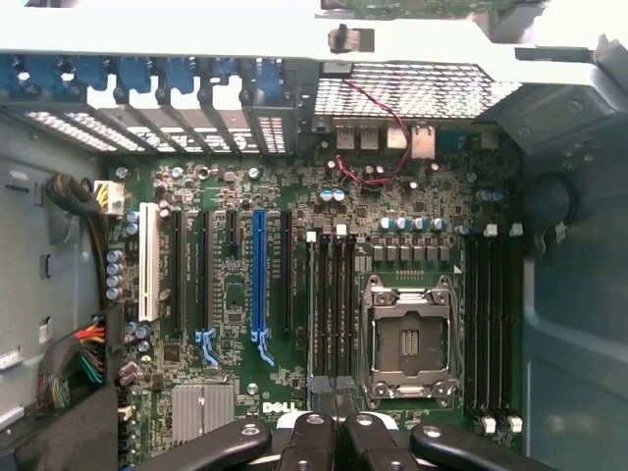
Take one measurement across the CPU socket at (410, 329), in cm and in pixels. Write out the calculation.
Actual span ≈ 8.5 cm
Edges: (410, 288), (412, 398)
Apparent span = √((412 - 410)² + (398 - 288)²) = 110 px
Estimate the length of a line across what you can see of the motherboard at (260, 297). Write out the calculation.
Actual span ≈ 31.8 cm
Edges: (114, 303), (519, 287)
Apparent span = √((519 - 114)² + (303 - 287)²) = 405 px
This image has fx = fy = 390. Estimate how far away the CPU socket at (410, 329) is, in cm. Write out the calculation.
Distance from the camera = focal length · actual span / apparent span = 390 · 8.5 / 110 = 30.1 cm
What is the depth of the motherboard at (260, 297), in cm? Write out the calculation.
Distance from the camera = focal length · actual span / apparent span = 390 · 31.8 / 405 = 30.6 cm
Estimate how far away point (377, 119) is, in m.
0.269
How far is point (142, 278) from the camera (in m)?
0.282
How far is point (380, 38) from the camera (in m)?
0.152
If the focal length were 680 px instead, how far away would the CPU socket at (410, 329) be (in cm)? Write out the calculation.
Distance from the camera = focal length · actual span / apparent span = 680 · 8.5 / 110 = 52.5 cm
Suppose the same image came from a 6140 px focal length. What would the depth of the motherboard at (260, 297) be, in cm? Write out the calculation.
Distance from the camera = focal length · actual span / apparent span = 6140 · 31.8 / 405 = 482.1 cm
